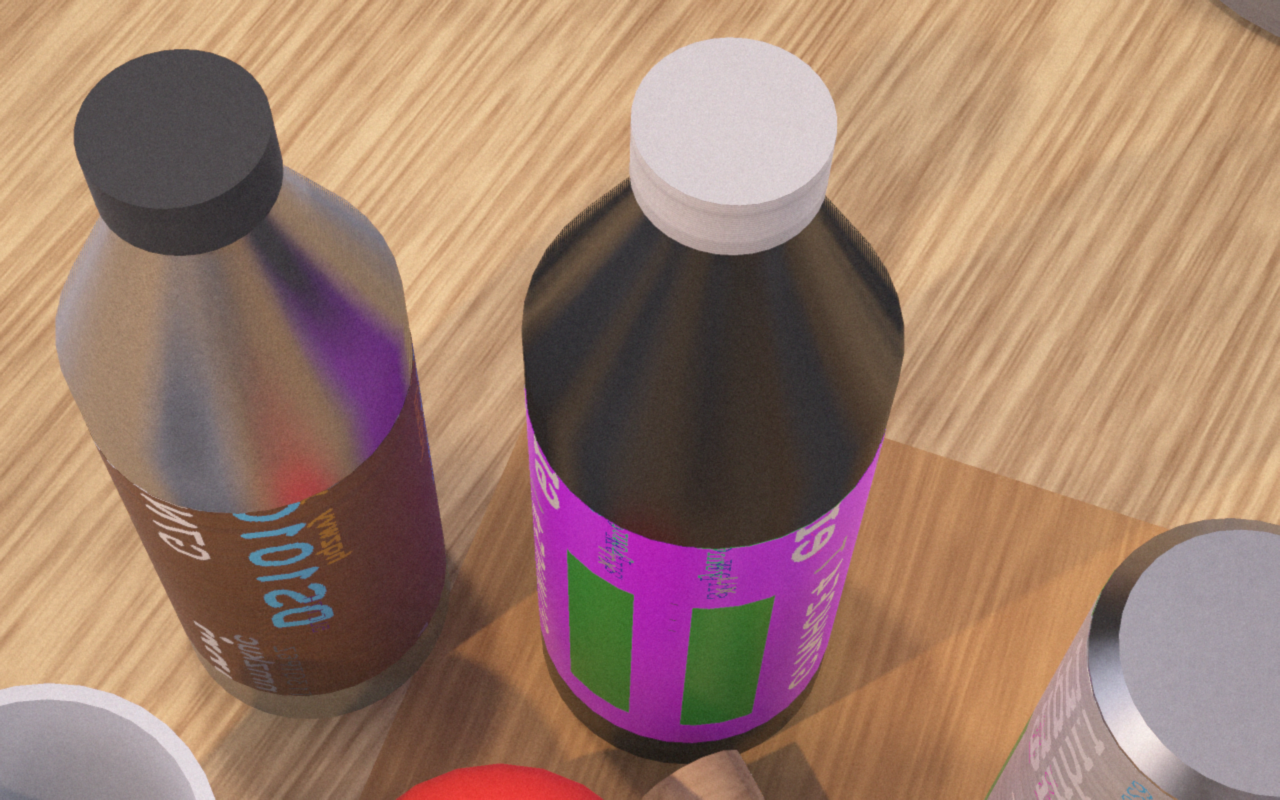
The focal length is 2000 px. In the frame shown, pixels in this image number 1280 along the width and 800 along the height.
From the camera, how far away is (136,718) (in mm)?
356

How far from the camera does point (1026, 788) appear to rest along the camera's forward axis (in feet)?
1.21

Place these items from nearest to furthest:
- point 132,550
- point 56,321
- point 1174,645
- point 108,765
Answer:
1. point 1174,645
2. point 56,321
3. point 108,765
4. point 132,550

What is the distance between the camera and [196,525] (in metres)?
0.36

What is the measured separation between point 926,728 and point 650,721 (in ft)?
0.22

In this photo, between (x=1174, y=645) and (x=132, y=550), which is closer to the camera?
(x=1174, y=645)

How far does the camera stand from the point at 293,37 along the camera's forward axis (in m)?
0.54

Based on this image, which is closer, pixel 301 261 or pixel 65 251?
pixel 301 261

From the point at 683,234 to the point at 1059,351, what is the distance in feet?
0.75

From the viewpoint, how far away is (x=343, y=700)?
0.44 metres

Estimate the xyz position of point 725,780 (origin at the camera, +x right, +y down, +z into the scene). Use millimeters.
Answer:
(18, 80, 419)

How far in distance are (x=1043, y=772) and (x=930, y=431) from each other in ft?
0.48

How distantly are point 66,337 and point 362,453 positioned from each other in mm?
55

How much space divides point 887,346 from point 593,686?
12.3 centimetres

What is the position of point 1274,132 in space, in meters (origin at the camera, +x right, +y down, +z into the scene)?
(0.169, -0.071, 0.533)

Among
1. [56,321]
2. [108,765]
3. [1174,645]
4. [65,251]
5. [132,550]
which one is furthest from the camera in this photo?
[65,251]

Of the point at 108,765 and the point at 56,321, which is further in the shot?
the point at 108,765

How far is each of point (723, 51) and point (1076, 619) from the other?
8.50 inches

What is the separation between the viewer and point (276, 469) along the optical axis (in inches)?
13.52

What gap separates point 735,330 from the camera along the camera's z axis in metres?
0.31

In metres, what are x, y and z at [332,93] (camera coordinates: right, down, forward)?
(-0.082, -0.082, 0.533)

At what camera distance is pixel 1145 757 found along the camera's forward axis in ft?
1.02

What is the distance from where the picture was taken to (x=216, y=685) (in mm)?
453
